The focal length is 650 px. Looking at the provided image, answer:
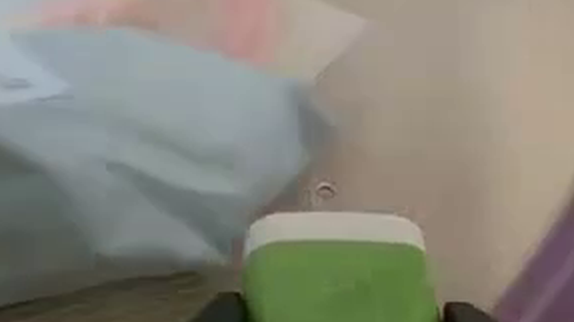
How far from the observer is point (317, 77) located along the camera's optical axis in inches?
6.58

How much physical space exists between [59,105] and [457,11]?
114 millimetres

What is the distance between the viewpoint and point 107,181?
0.123 meters

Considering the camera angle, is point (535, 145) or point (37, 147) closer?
point (37, 147)

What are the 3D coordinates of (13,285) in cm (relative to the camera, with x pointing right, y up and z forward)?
(-5.1, -2.3, 11.7)

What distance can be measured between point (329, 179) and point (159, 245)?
0.148 feet

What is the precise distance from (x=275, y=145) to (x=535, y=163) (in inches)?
2.60

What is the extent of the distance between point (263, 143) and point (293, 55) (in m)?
0.039

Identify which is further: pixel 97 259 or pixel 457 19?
pixel 457 19

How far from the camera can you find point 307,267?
9.3cm

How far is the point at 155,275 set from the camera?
126mm

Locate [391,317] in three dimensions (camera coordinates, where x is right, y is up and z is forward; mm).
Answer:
(14, -22, 89)

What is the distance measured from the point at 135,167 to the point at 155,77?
0.087ft

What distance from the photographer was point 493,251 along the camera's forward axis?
0.469ft

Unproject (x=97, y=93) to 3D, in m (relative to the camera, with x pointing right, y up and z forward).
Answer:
(-0.040, 0.014, 0.138)

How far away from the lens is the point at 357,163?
0.503ft

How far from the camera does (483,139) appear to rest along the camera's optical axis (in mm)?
162

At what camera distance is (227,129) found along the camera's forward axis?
0.139 m

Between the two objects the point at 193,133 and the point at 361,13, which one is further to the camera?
the point at 361,13

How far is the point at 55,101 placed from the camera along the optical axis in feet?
0.431

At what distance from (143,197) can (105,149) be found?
12 millimetres
